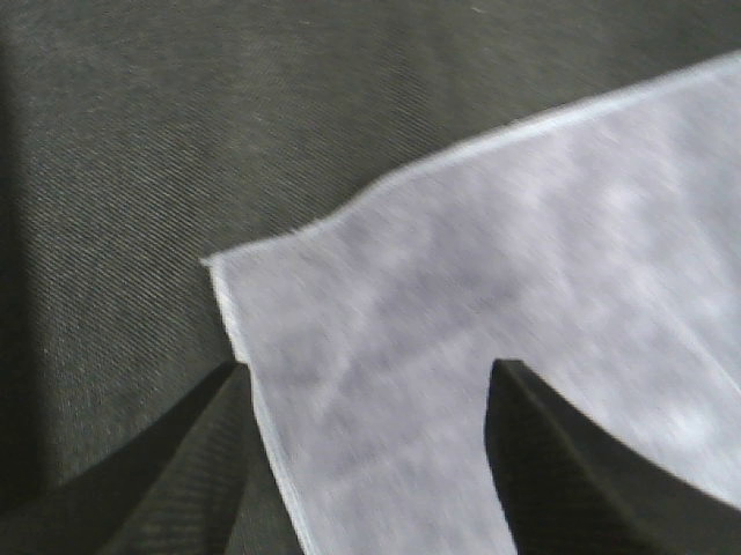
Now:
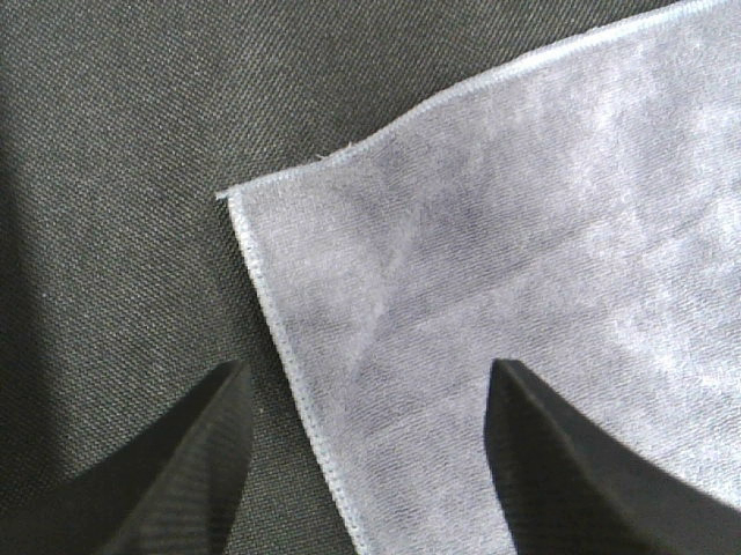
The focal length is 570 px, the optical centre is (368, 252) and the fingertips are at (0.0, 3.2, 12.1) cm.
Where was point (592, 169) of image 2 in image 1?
[528, 241]
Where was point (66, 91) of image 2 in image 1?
[77, 174]
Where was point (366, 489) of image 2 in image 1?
[331, 536]
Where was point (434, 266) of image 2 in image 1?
[393, 326]
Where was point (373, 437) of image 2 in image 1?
[337, 485]
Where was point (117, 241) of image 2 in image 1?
[114, 303]
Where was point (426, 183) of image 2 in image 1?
[385, 253]
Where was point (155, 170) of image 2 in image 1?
[150, 240]
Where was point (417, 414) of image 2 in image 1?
[378, 463]
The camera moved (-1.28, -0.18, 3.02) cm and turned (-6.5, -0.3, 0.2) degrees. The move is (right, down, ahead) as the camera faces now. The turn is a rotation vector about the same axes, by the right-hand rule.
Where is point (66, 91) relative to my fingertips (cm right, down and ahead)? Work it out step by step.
In image 1: (77, 174)
Lens distortion: small, but there's too little parallax to triangulate reliably
Depth by eye ≈ 21.3 cm
Right of the camera ≈ -11.1 cm
Down from the camera ≈ -5.9 cm
Offset = (right, down, depth) - fingertips = (-11.1, -5.9, 21.3) - (0.0, 3.2, 12.1) = (-11.1, -9.1, 9.2) cm
If I closed now, would that point be between the fingertips? no
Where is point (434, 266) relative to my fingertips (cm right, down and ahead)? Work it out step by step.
In image 1: (393, 326)
Lens distortion: small
With the camera's turn undone = (393, 326) rotated by (6.5, 0.3, -0.2) degrees = (396, 261)
Disparity in x = 396 - 434 = -38 px
Pixels from centre = 396 - 368 = 28 px
Depth = (focal length * move right - pixels from centre * move ahead) / disparity = (570 * (-1.28) - 28 * 3.02) / (-38) = (-729.6 - 84.56) / (-38) = -814.16 / (-38) = 21.4 cm
Right of the camera = (x - centre x) * depth / focal length = (434 - 368) * 21.4 / 570 = 2.5 cm
Down from the camera = (y - centre y) * depth / focal length = (266 - 252) * 21.4 / 570 = 0.5 cm
Offset = (right, down, depth) - fingertips = (2.5, 0.5, 21.4) - (0.0, 3.2, 12.1) = (2.5, -2.7, 9.3) cm
If I closed now, would that point be between the fingertips? no
